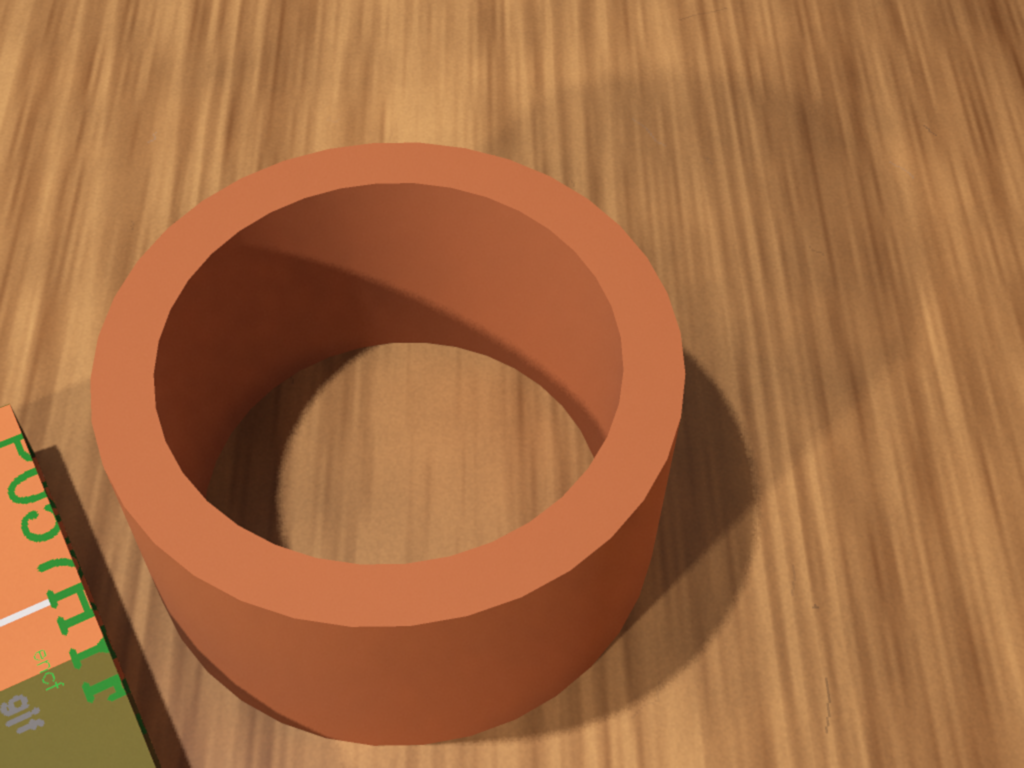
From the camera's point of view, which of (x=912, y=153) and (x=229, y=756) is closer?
(x=229, y=756)

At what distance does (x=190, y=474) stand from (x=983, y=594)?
0.147 m

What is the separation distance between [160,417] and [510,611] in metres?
0.066

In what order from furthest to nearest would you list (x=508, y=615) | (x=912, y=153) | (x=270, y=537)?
(x=912, y=153) → (x=270, y=537) → (x=508, y=615)

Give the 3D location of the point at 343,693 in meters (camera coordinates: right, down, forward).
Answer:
(-0.027, 0.049, 0.221)

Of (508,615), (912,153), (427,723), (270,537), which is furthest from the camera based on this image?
(912,153)

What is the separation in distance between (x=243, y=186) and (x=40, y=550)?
72 millimetres

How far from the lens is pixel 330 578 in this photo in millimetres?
204

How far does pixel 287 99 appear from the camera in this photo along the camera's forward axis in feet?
1.075

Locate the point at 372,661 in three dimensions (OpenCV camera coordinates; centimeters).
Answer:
(-2.1, 4.2, 21.0)

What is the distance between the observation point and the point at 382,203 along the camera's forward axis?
0.253 m

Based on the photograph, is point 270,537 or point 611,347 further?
point 270,537

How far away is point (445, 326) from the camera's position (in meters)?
0.282

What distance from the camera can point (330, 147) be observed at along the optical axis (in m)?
0.319

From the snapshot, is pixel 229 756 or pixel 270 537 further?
pixel 270 537

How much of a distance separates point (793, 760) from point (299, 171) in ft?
0.441

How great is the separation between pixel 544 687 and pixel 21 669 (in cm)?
8.6

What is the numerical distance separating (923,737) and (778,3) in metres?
0.190

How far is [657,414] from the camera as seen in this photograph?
22.1 cm

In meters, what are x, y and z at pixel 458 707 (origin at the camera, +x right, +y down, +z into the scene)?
(-0.009, 0.053, 0.229)

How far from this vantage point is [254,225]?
243 millimetres

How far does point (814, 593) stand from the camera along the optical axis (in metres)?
0.257

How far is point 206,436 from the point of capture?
0.262m
